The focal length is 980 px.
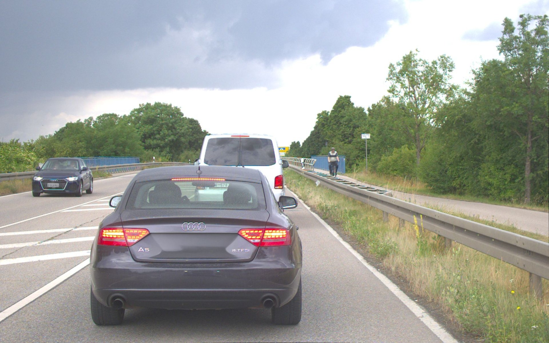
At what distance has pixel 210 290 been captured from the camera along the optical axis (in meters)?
7.59

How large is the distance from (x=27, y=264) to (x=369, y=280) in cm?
473

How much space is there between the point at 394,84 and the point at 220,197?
39768 millimetres

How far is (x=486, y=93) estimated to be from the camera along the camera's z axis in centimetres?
3168

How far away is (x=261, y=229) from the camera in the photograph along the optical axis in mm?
7733

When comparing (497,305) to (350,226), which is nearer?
(497,305)

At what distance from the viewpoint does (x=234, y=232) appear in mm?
7723

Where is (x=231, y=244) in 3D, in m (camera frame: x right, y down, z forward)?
(-0.33, 0.60, 7.69)

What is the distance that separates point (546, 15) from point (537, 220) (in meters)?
9.61

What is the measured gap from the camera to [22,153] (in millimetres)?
50946

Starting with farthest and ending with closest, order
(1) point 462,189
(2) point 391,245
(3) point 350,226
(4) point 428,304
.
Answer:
(1) point 462,189 → (3) point 350,226 → (2) point 391,245 → (4) point 428,304

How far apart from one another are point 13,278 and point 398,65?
36.2 metres

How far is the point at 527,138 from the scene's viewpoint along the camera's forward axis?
3246 centimetres

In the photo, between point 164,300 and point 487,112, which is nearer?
point 164,300

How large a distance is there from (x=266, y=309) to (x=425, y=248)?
575 centimetres

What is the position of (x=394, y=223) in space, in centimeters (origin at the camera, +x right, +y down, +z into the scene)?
(230, 105, 1848)

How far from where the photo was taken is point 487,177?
3414 cm

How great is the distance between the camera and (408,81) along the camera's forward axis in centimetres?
4616

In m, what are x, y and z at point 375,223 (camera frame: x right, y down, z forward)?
(1.92, 1.04, 18.42)

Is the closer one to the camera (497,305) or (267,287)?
(267,287)

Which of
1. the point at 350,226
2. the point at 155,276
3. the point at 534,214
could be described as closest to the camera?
the point at 155,276

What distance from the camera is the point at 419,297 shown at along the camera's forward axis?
407 inches

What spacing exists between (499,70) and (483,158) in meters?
7.87
